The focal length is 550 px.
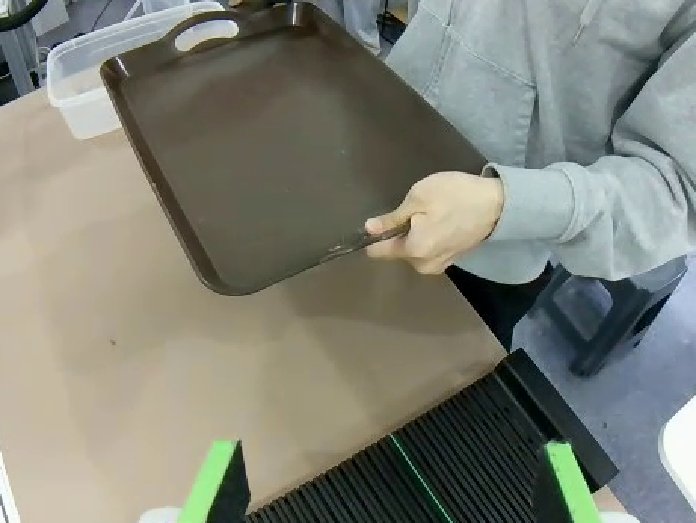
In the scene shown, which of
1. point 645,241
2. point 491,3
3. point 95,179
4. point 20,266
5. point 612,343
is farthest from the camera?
point 612,343

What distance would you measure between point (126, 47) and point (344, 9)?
1.63 m

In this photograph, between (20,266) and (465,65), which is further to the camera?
(20,266)

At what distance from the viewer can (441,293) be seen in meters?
0.67

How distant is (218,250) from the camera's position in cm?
46.1

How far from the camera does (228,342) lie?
618 millimetres

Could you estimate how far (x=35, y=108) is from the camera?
866mm

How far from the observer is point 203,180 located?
510 mm

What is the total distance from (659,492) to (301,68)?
148.6 centimetres

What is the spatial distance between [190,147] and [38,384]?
1.112 ft

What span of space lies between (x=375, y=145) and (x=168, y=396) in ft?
1.17

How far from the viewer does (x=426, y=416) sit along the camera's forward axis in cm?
55.5

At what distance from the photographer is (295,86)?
2.025 ft

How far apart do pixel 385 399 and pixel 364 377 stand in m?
0.04

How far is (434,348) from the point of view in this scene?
0.62 metres

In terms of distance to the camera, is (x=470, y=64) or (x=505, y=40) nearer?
(x=505, y=40)

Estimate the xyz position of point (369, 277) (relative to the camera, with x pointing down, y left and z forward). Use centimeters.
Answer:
(2.0, -2.6, 68.0)

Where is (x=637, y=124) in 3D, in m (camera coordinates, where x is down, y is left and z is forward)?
(-0.143, -0.288, 0.480)

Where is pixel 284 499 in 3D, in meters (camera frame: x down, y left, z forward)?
(0.233, 0.065, 0.496)

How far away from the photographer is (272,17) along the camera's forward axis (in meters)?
0.68

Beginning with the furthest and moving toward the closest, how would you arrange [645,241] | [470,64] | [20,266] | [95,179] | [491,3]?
1. [95,179]
2. [20,266]
3. [470,64]
4. [491,3]
5. [645,241]

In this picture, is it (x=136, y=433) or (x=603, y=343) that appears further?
(x=603, y=343)

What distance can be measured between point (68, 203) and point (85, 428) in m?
0.36
